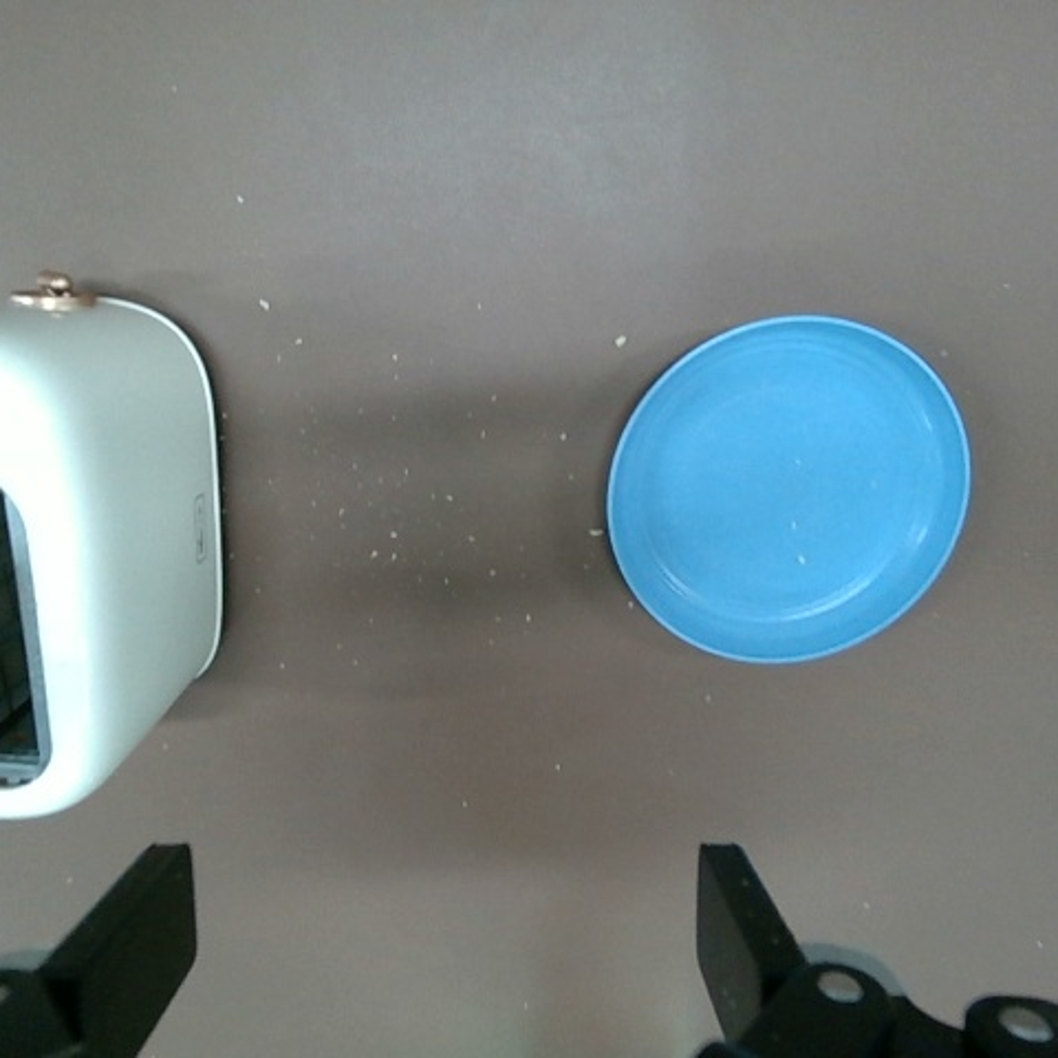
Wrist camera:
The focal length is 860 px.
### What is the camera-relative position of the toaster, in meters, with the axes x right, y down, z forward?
(-0.181, -0.042, 0.330)

